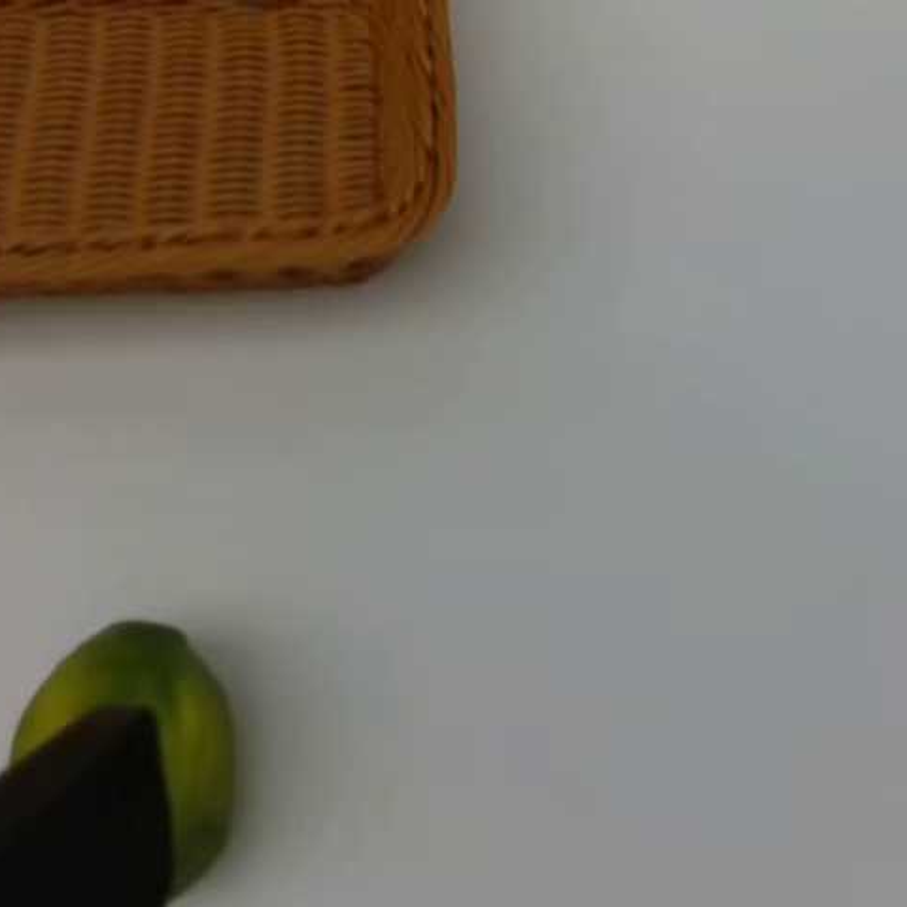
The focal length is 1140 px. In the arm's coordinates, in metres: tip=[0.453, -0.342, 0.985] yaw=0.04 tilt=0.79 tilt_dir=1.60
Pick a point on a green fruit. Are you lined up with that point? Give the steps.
Green fruit: at (136, 662)
Where the gripper would land if it went straight down: (551, 881)
Offset right in the picture ≈ -0.121 m
Offset up in the picture ≈ 0.059 m
Picture right, in the arm's axes = (cos(yaw), sin(yaw)) = (cos(0.04), sin(0.04)) = (0.999, 0.040)
Picture up, in the arm's axes = (-sin(yaw), cos(yaw)) = (-0.040, 0.999)
Move = offset right * picture right + offset up * picture up = -0.121 * (0.999, 0.040) + 0.059 * (-0.040, 0.999) = (-0.123, 0.054) m
Target = tip + move = (0.453, -0.342) + (-0.123, 0.054) = (0.330, -0.288) m
Distance to move = sqrt((-0.123)^2 + 0.054^2) = 0.134 m
Lined up (within 0.02 m)? 0.134 >= 0.02, so no
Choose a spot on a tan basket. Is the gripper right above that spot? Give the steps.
Tan basket: at (140, 142)
Where the gripper would land if it went straight down: (551, 881)
Offset right in the picture ≈ -0.163 m
Offset up in the picture ≈ 0.279 m
Picture right, in the arm's axes = (cos(yaw), sin(yaw)) = (cos(0.04), sin(0.04)) = (0.999, 0.040)
Picture up, in the arm's axes = (-sin(yaw), cos(yaw)) = (-0.040, 0.999)
Move = offset right * picture right + offset up * picture up = -0.163 * (0.999, 0.040) + 0.279 * (-0.040, 0.999) = (-0.174, 0.272) m
Target = tip + move = (0.453, -0.342) + (-0.174, 0.272) = (0.279, -0.070) m
Distance to move = sqrt((-0.174)^2 + 0.272^2) = 0.323 m
Lined up (within 0.02 m)? 0.323 >= 0.02, so no
